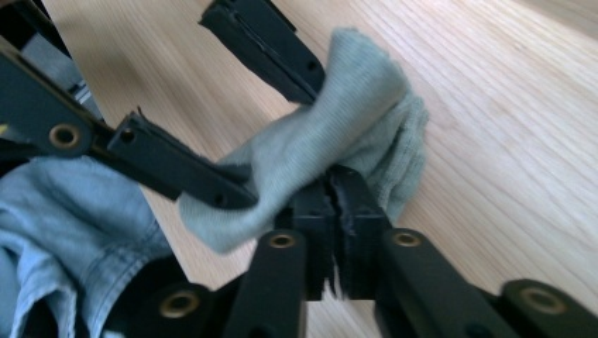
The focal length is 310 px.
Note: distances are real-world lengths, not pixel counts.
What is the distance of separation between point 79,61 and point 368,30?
0.594 feet

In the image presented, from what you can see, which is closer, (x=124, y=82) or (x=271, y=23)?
(x=271, y=23)

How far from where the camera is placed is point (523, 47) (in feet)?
0.371

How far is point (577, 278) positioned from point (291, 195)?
91 millimetres

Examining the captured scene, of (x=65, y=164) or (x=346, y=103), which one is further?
(x=65, y=164)

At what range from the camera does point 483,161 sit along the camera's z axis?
0.353 ft

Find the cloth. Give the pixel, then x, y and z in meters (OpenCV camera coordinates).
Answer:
[318, 148], at (0.004, -0.005, 0.069)

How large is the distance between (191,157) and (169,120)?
0.092 meters

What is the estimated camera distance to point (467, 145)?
0.110 meters

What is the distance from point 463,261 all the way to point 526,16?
95mm

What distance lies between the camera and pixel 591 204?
0.095 metres

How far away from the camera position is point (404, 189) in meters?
0.103

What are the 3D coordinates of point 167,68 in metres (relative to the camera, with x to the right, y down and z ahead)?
(-0.072, -0.055, 0.168)

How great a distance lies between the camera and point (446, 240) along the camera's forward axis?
105mm

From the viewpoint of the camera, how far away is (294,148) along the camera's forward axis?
0.233 ft

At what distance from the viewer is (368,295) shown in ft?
0.213

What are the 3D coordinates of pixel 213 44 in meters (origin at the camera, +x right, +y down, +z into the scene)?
(-0.045, -0.066, 0.162)

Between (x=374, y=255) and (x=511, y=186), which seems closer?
(x=374, y=255)
